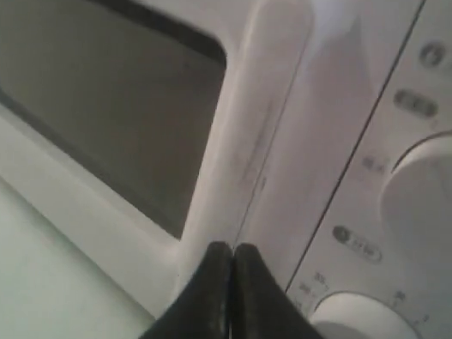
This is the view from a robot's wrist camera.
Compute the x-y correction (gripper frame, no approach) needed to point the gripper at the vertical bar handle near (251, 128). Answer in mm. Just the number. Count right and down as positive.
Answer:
[8, -31]
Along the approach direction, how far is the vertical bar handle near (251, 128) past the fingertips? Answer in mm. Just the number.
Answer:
44
